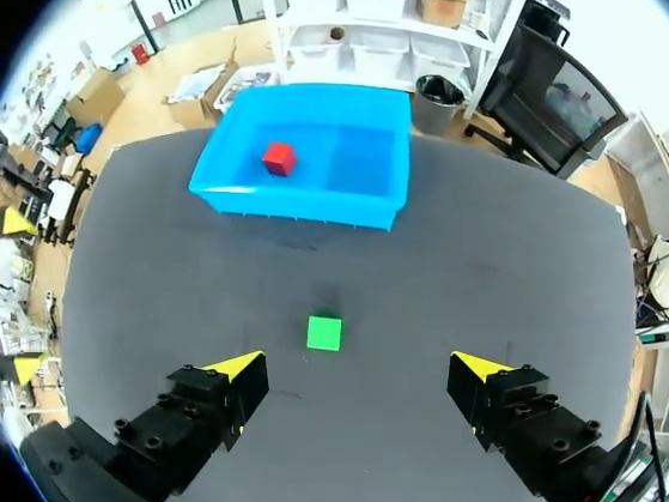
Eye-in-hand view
Please state how far the small red cube near (x=280, y=155) has to travel left/right, up/down and forward/back, in directions relative to the camera, to get to the blue plastic box near (x=347, y=132). Measure in centimeters. Count right and down and forward as positive.
Answer: +7.3, -5.3, +4.8
I'm curious, is the green cube near (x=323, y=336) narrower than 1.6 centimeters? Return a boolean.
Answer: false
If the small red cube near (x=280, y=155) had to go to where the green cube near (x=323, y=336) is, what would the move be in the camera's left/right, up/down and forward/back directions? Measure in centimeters. Positive means right and down and forward.
Answer: +6.1, +19.2, -4.0
